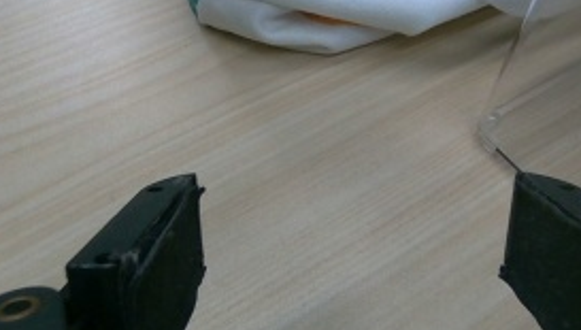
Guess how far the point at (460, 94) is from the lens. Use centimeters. 19.1
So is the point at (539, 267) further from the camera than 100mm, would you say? no
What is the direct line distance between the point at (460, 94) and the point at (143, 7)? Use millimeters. 156
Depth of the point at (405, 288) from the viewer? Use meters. 0.145
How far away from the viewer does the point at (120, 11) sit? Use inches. 9.0
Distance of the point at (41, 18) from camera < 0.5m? yes
